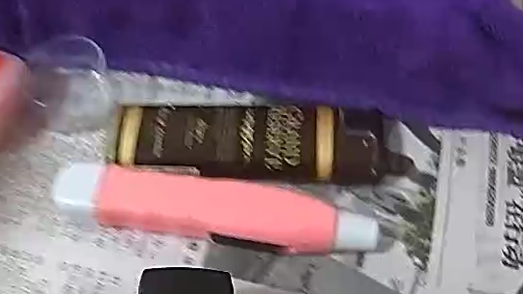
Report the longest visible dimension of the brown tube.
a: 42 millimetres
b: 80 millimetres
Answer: b
